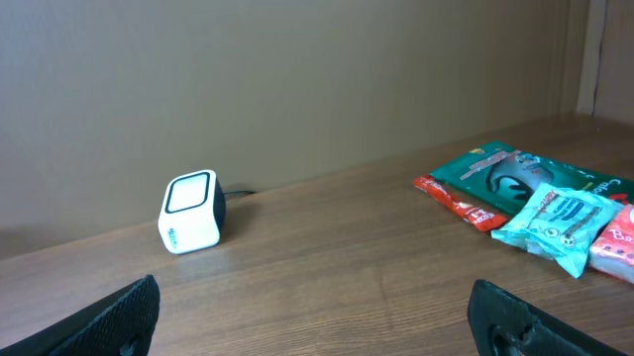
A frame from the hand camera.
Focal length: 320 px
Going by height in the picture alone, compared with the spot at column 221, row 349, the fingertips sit higher.
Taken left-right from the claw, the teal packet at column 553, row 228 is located 23.3 cm right.
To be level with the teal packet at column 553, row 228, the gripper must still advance 19.3 cm.
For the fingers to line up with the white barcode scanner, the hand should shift 18.7 cm left.
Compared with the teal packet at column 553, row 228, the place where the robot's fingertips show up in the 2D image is lower.
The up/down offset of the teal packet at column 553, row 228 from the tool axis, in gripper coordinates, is 10.5 cm down.
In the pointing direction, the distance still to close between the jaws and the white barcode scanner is 35.9 cm.
